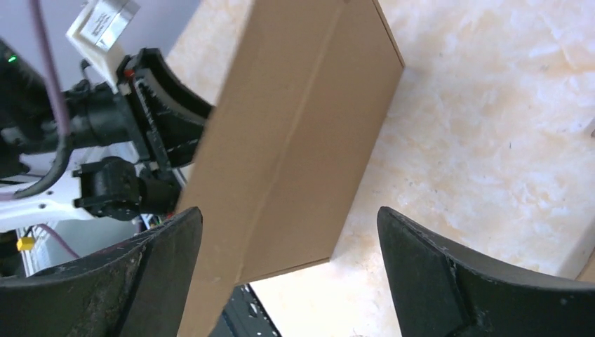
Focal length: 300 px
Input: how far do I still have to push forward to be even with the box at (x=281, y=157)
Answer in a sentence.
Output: The box at (x=281, y=157) lies ahead of the gripper tips, along the gripper axis, by 7.4 centimetres.
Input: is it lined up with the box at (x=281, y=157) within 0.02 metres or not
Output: no
